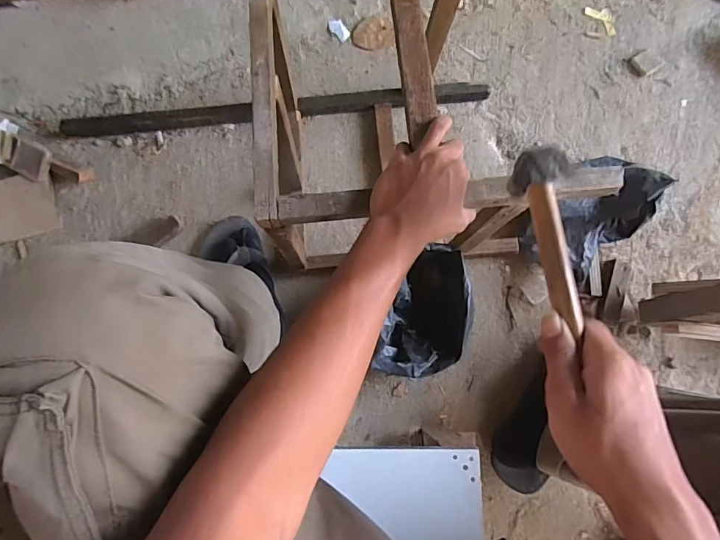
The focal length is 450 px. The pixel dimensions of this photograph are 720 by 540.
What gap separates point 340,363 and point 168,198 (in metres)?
0.614

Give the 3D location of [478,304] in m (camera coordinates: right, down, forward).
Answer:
(0.196, 0.056, 0.762)

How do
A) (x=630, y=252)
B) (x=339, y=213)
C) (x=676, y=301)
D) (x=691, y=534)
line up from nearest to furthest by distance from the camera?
(x=691, y=534) < (x=339, y=213) < (x=676, y=301) < (x=630, y=252)

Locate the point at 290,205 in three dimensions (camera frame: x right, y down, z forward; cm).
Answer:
(-6.9, -6.5, 44.3)

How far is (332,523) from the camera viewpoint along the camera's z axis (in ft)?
1.251

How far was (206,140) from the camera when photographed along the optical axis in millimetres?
810

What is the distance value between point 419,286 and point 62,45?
786mm

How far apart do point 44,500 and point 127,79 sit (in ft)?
2.560

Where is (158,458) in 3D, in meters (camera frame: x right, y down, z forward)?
(-0.115, 0.107, 0.267)

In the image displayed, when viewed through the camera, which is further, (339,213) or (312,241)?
(312,241)

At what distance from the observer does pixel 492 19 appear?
862 millimetres

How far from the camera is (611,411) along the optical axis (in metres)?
0.286

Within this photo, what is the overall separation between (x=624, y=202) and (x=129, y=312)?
74.9 cm

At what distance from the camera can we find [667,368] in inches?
29.81

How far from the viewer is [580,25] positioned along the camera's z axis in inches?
33.81

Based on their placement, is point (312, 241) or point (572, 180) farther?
point (312, 241)

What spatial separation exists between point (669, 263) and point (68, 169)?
1051 millimetres

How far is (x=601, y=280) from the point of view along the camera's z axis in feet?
2.516

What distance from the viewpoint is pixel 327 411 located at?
30.2cm

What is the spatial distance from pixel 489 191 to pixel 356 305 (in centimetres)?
20.0

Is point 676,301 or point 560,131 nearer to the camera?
point 676,301

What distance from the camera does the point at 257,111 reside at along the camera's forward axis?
45.7 cm

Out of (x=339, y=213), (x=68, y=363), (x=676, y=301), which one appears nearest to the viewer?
(x=68, y=363)
